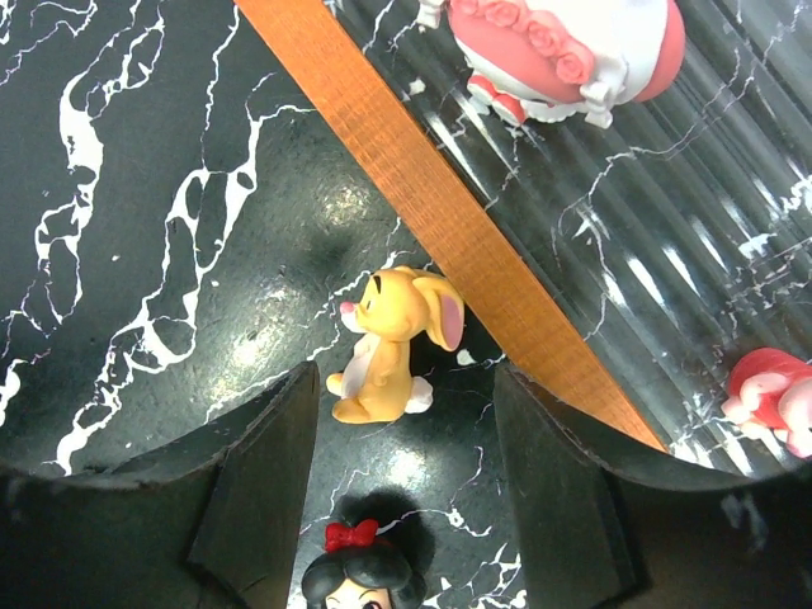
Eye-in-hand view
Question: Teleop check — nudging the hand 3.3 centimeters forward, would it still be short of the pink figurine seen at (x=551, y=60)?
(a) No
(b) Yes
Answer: (a) No

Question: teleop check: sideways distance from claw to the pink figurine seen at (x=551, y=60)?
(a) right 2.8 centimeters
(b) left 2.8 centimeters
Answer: (a) right 2.8 centimeters

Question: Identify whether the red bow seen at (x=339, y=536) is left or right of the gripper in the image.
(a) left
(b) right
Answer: (a) left

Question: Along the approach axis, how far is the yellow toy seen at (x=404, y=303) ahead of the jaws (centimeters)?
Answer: 1.4 centimeters

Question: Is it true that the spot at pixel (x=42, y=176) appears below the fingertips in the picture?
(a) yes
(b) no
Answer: (b) no

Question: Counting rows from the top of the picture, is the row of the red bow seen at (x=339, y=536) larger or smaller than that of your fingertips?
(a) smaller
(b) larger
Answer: (b) larger

